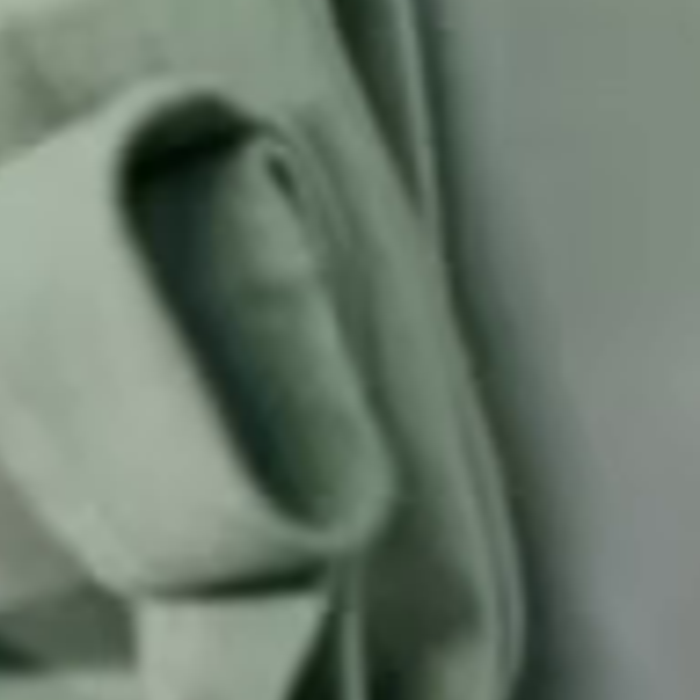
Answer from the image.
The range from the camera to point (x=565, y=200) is 14 cm.
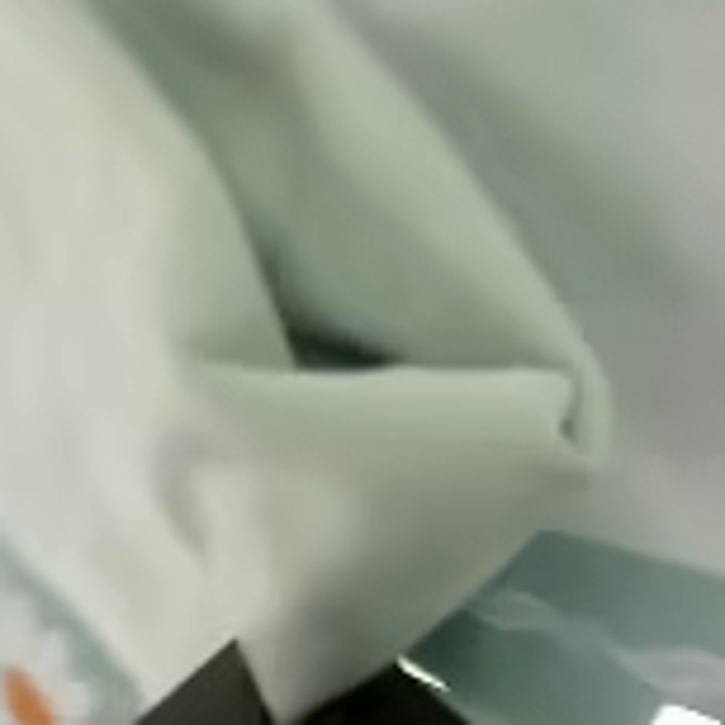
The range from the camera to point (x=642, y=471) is 17 cm.
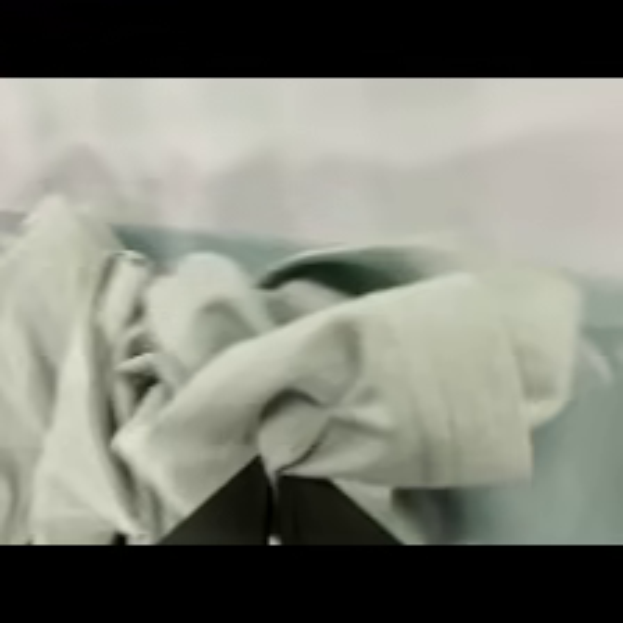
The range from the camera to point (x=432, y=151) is 19 cm.
